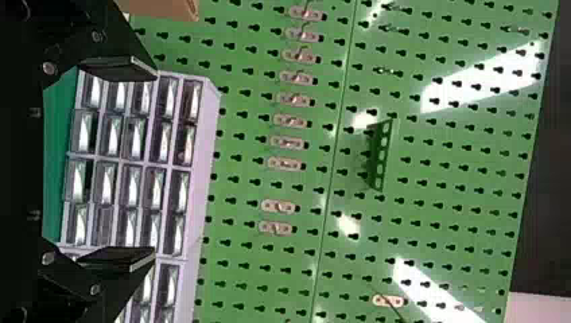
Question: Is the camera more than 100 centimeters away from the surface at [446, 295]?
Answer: no

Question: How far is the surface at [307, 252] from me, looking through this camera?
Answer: 72.4 centimeters

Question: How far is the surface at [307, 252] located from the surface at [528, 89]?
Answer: 68.8 centimeters

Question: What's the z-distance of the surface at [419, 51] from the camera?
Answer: 70.4 centimeters

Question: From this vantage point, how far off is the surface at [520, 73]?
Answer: 72.7 centimeters

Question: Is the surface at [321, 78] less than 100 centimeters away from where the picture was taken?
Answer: yes

